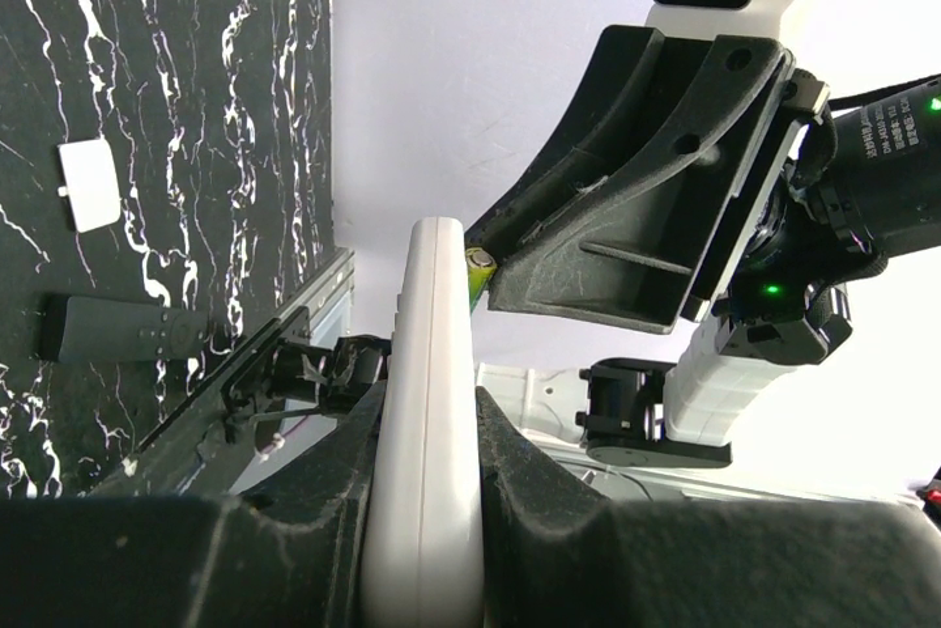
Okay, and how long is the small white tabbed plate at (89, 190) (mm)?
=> 49mm.
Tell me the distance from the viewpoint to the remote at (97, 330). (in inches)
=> 13.0in.
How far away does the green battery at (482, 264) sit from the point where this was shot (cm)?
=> 18.0cm.
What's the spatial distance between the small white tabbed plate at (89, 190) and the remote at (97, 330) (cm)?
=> 8.1cm.
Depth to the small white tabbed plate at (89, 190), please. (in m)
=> 0.323m.
